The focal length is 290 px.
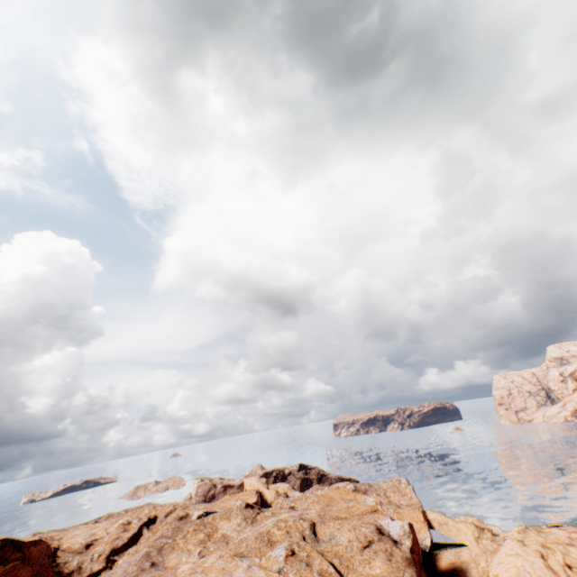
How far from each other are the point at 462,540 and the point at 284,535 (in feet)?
111

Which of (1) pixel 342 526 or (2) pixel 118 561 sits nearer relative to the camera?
(1) pixel 342 526

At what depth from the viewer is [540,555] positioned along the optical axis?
23109mm

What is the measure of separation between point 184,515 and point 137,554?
1427 centimetres

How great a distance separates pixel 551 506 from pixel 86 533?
314ft

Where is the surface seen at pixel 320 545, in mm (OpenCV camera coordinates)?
(4011, 32258, 36156)

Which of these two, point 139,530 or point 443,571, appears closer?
point 443,571

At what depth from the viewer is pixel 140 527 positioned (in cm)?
5566

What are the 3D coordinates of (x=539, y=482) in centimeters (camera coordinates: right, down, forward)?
(6446, 4988, 7406)

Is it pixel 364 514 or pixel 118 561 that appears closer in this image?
pixel 364 514

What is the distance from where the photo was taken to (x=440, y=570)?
36.5m

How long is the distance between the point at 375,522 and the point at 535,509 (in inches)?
1960

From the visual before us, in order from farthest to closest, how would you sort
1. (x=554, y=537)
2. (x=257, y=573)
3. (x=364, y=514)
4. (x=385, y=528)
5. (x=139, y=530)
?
(x=139, y=530) → (x=364, y=514) → (x=385, y=528) → (x=257, y=573) → (x=554, y=537)

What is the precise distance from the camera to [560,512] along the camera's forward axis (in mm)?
57531

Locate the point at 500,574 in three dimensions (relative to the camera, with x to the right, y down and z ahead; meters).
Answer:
(17.34, 23.38, 23.56)

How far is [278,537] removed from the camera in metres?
36.7

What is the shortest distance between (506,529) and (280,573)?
50.4m

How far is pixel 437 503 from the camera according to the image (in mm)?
71312

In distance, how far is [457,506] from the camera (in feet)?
223

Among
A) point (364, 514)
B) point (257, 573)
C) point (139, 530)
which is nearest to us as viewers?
point (257, 573)

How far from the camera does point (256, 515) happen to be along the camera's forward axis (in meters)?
51.3

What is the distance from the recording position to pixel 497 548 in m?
34.7

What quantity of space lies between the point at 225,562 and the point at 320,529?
1258cm
